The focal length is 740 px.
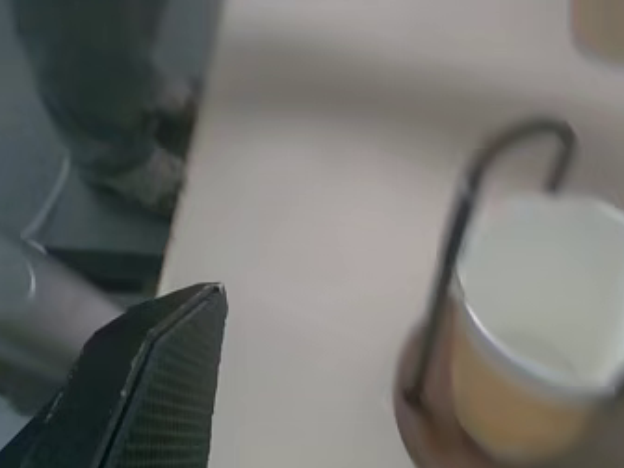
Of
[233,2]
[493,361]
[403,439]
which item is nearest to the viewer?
[493,361]

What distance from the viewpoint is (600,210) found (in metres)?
0.226

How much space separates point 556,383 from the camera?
0.655 feet

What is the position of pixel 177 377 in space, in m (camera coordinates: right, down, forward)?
(-0.015, 0.016, 0.083)

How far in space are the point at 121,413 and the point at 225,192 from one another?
306 mm

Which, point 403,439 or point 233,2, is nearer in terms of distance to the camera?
point 403,439

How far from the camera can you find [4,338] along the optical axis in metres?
0.466

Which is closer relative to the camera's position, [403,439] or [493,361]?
[493,361]

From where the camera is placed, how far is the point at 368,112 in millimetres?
405

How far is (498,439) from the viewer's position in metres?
0.261

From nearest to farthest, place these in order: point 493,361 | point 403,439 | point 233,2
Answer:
1. point 493,361
2. point 403,439
3. point 233,2

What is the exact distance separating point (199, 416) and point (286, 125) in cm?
32.0

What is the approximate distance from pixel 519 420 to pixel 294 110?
9.05 inches

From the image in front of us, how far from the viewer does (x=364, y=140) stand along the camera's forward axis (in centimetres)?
39.2

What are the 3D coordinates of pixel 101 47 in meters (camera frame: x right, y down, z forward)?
(-0.276, -0.246, 0.987)

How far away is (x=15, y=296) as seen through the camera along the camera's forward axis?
1.523 feet

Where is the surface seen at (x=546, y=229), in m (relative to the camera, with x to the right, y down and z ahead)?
(0.075, -0.001, 0.229)

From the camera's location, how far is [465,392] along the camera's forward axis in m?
0.253

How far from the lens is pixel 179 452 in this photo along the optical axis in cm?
8.2

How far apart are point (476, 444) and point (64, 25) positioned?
82.9cm

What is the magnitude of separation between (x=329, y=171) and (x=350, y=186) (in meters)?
0.015
